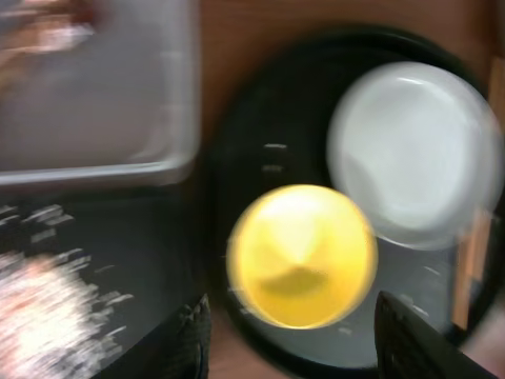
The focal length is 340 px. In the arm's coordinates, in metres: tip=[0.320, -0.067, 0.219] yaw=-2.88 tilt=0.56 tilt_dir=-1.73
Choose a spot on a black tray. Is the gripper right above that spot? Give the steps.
Black tray: at (267, 148)
Going straight down, the gripper lands at: (236, 242)
Error right in the image ≈ 0.032 m
Error up in the image ≈ 0.084 m
Image right, in the arm's axes = (cos(yaw), sin(yaw)) = (cos(-2.88), sin(-2.88)) = (-0.966, -0.259)
Image up, in the arm's axes = (-sin(yaw), cos(yaw)) = (0.259, -0.966)
Move = error right · image right + error up · image up = 0.032 · (-0.966, -0.259) + 0.084 · (0.259, -0.966) = (-0.009, -0.089) m
New position = tip + move = (0.320, -0.067) + (-0.009, -0.089) = (0.311, -0.156) m
Length of the move = √((-0.009)² + (-0.089)²) = 0.089 m
Lined up (within 0.02 m)? 0.089 ≥ 0.02, so no
